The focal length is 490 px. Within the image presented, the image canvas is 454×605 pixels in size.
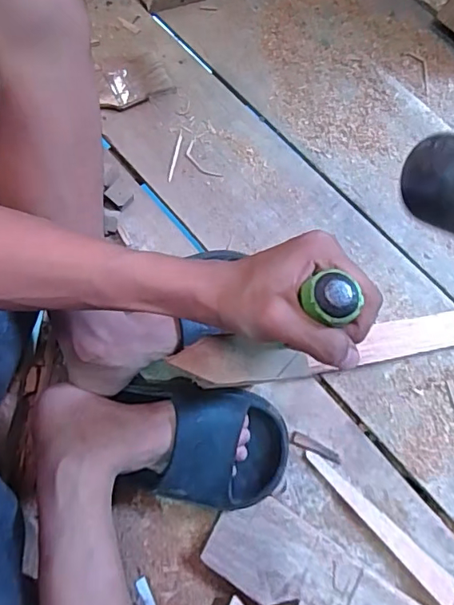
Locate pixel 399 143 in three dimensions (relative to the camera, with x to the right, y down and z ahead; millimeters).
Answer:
(236, -224, 655)

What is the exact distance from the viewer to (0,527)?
1.578ft

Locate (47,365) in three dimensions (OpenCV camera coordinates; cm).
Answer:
(-21.5, 6.4, 61.1)

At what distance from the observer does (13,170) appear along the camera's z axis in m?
0.332

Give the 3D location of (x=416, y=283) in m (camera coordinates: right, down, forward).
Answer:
(0.234, -0.038, 0.657)

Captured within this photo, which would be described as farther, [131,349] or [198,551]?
[198,551]

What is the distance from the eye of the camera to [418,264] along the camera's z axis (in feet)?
2.168

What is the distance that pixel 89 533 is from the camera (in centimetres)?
48.5

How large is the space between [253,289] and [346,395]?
0.381m

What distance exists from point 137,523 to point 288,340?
42.1cm

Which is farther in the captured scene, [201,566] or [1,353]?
[201,566]

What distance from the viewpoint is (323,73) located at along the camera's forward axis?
0.649m

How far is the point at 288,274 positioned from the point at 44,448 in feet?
1.116

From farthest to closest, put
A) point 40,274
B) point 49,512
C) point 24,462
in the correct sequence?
point 24,462
point 49,512
point 40,274

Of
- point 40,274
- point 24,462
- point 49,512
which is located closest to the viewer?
point 40,274

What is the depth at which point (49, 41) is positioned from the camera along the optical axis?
26.1 cm

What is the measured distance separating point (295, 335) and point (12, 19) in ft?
0.795

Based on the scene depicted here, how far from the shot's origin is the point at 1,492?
0.492m

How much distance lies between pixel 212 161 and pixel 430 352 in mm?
348

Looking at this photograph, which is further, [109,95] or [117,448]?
[109,95]

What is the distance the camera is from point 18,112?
0.296m

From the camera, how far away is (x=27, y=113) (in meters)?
0.297

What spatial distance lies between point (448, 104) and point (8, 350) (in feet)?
2.137
